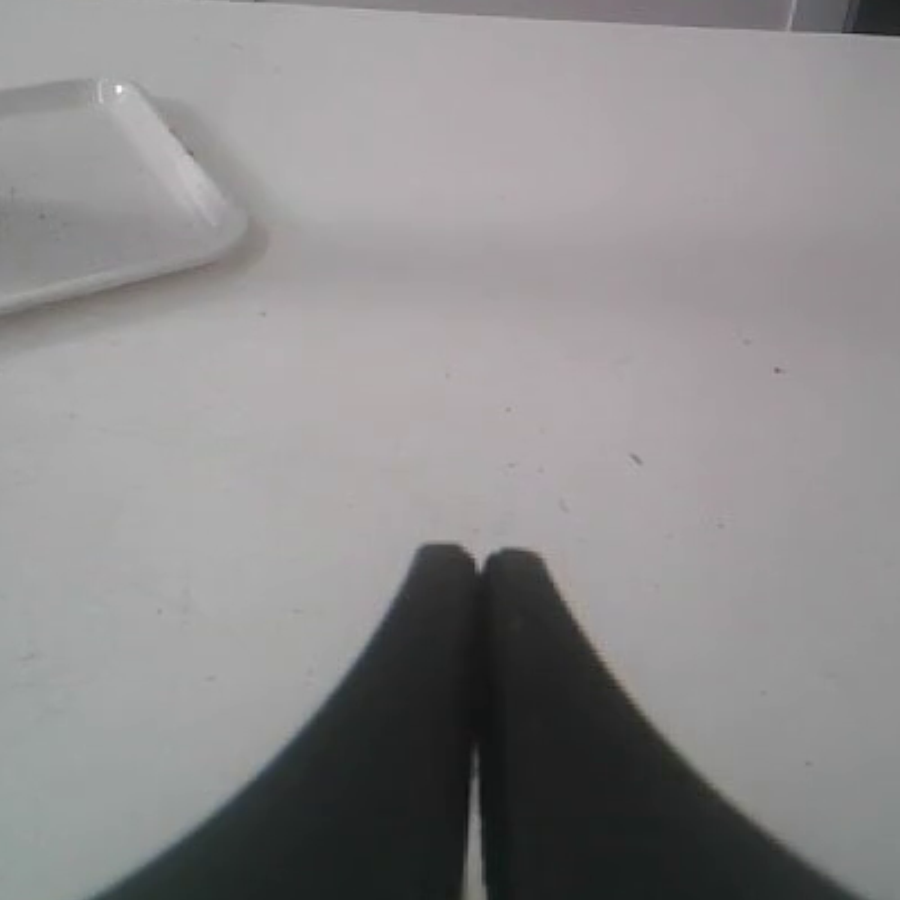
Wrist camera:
Measured only along the gripper's pointing direction, how far away from the fingertips is the tray at (59,192) (meters)? 0.391
By how much, and which way, is the tray at (59,192) off to the side of the gripper (meters)? 0.182 to the left
